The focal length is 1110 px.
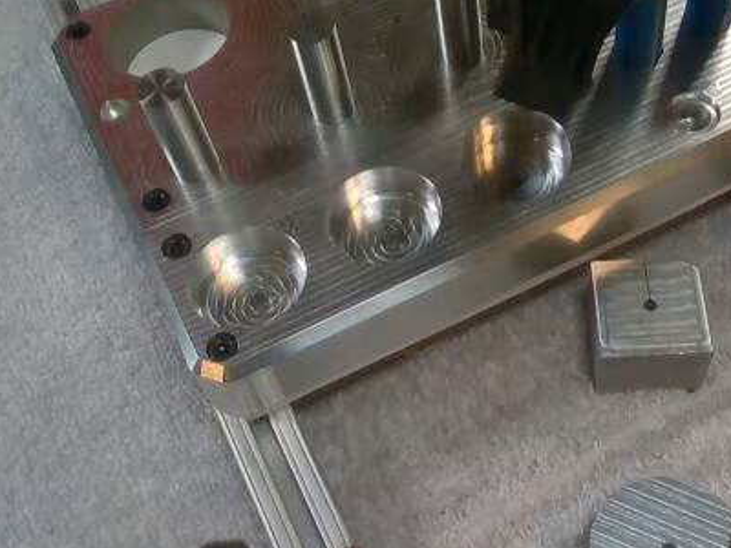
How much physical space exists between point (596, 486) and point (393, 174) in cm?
13.3

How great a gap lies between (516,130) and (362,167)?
58mm

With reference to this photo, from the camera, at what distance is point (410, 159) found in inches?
15.93

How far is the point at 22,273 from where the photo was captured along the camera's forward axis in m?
0.474

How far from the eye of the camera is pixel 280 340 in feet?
1.228

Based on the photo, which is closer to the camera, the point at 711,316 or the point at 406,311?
the point at 406,311

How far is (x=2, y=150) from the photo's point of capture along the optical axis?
51.1 cm

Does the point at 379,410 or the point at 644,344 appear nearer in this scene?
the point at 644,344

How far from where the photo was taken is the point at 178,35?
475mm

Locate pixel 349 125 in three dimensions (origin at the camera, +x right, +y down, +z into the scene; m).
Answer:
(-0.006, -0.056, 0.416)

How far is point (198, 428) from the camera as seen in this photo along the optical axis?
16.72 inches

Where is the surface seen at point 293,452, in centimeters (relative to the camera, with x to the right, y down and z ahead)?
(-2.5, 6.2, 38.8)

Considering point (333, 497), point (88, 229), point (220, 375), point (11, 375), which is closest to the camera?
point (220, 375)

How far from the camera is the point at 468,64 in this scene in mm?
421

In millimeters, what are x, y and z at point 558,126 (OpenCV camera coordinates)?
(70, -54, 403)

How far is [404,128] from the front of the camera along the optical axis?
41.2cm

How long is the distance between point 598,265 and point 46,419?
0.216 metres

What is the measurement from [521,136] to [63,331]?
0.198m

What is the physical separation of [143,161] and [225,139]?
1.22 inches

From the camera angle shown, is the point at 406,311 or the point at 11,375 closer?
the point at 406,311

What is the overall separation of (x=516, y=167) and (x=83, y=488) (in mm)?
197

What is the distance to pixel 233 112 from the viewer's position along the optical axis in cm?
42.7

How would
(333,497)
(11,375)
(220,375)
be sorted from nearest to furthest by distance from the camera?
(220,375)
(333,497)
(11,375)
